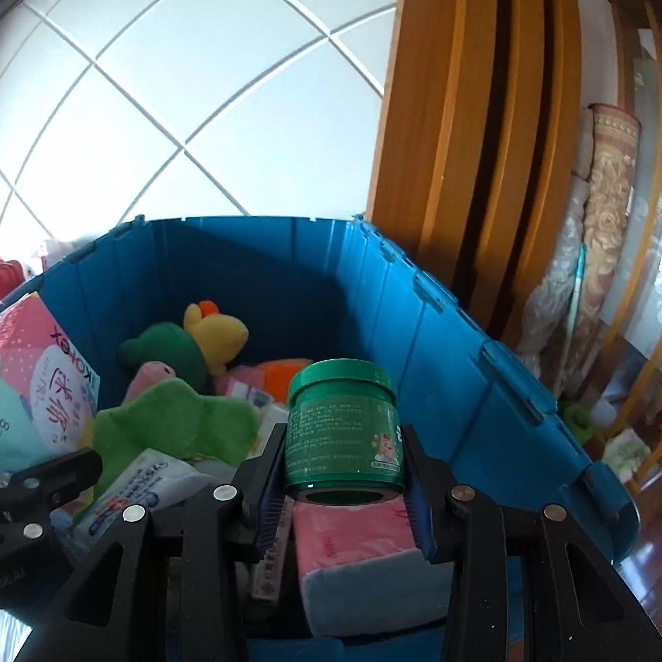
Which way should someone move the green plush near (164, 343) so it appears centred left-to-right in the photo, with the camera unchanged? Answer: right
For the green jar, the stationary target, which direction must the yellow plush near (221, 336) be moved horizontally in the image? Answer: right
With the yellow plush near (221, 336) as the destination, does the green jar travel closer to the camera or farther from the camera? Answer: farther
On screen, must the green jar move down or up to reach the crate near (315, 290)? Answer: up
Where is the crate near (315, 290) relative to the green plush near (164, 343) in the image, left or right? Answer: right
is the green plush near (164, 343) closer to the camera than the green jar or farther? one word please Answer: farther
